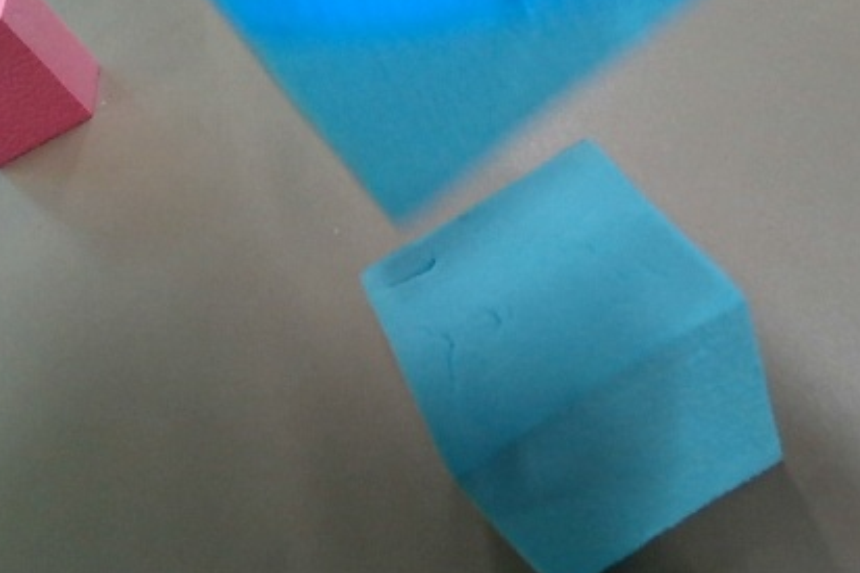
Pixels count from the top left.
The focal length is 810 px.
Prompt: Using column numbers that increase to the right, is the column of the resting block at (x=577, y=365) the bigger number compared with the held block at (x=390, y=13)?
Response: yes

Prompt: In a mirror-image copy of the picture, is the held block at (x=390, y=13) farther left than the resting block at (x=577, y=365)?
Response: no

